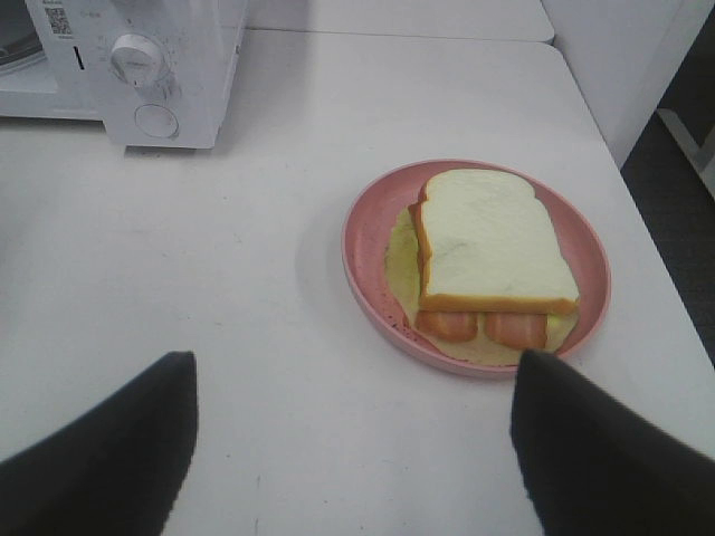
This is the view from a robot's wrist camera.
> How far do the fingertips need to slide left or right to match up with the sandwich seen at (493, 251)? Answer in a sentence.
The horizontal offset in the image from the tool tip to the sandwich seen at (493, 251) is 4.1 inches right.
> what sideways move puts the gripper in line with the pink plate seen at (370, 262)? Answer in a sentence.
The sideways correction needed to align the end effector with the pink plate seen at (370, 262) is 0.7 inches right.
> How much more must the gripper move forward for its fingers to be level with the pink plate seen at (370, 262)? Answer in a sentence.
The axial distance from the jaws to the pink plate seen at (370, 262) is 12.1 inches.
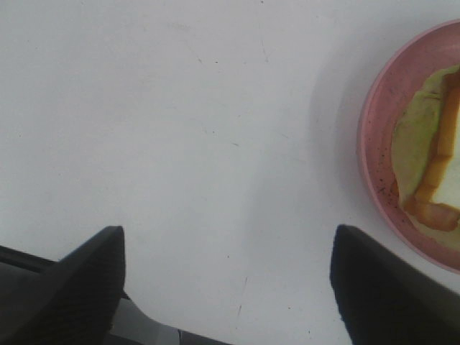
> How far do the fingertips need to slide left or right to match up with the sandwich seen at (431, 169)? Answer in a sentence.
The horizontal offset in the image from the tool tip to the sandwich seen at (431, 169) is 6.1 inches right.
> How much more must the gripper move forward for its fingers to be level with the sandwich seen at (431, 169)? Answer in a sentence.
The axial distance from the jaws to the sandwich seen at (431, 169) is 5.8 inches.
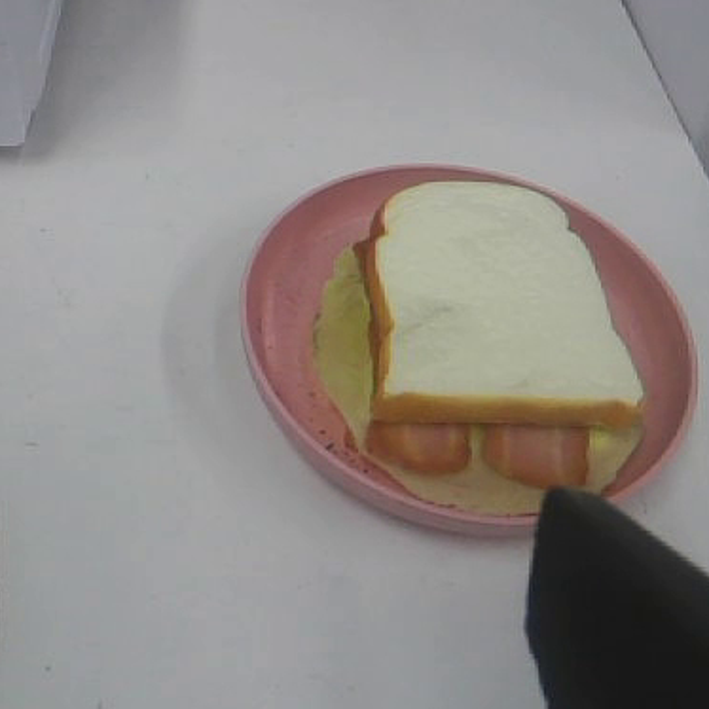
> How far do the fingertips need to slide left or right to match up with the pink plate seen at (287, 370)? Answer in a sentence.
The horizontal offset in the image from the tool tip to the pink plate seen at (287, 370) is 0.6 inches right.
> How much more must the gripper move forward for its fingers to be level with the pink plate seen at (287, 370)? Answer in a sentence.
The axial distance from the jaws to the pink plate seen at (287, 370) is 11.5 inches.
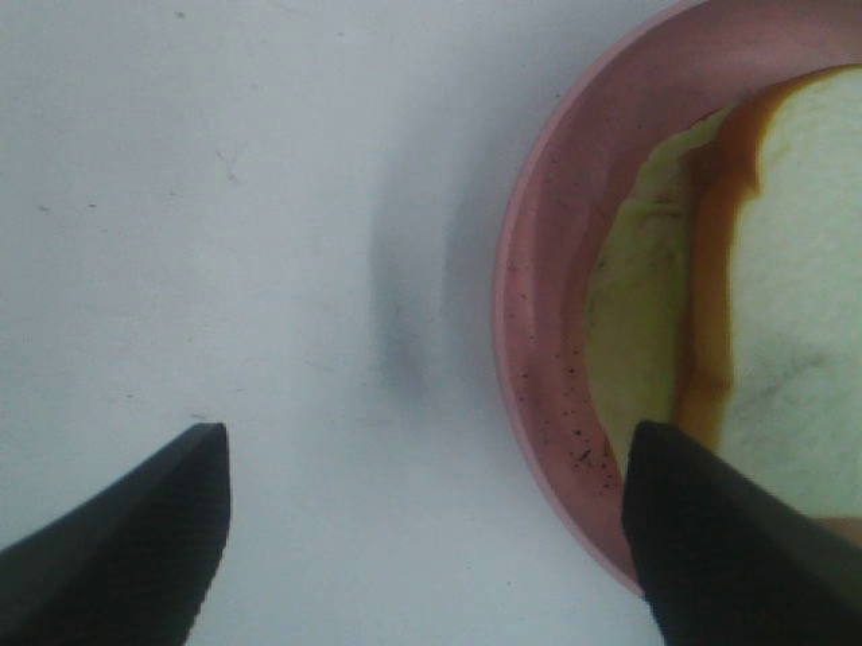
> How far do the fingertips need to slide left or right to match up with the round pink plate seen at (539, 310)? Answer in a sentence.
The horizontal offset in the image from the tool tip to the round pink plate seen at (539, 310) is 1.5 inches right.
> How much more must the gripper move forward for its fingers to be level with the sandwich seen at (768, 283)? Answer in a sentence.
The axial distance from the jaws to the sandwich seen at (768, 283) is 3.0 inches.
